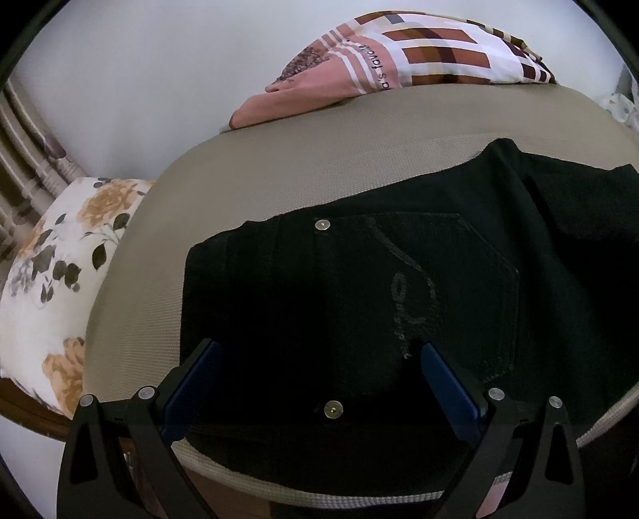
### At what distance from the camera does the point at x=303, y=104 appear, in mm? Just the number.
357

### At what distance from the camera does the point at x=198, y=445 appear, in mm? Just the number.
112

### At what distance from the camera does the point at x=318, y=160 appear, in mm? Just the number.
269

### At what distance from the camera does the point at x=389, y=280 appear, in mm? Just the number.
136

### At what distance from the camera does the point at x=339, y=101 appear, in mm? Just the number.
362

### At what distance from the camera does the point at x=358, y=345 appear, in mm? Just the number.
123

